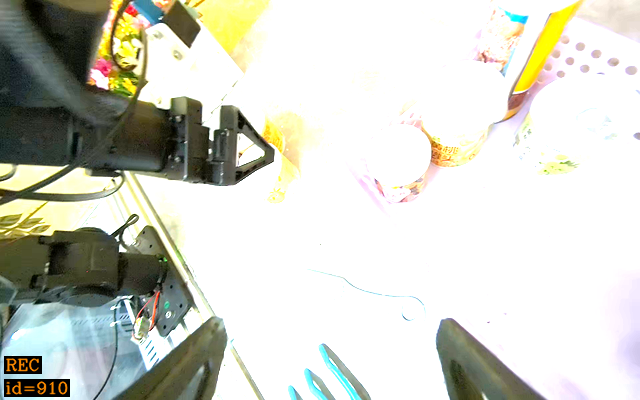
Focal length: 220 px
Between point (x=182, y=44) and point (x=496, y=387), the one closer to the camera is point (x=496, y=387).
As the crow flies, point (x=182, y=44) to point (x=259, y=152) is 10.9 centimeters.
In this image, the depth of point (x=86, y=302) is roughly 28.9 centimeters.
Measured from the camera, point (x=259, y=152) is 25.7 centimeters away.
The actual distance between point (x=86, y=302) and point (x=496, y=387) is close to 42.7 centimeters.
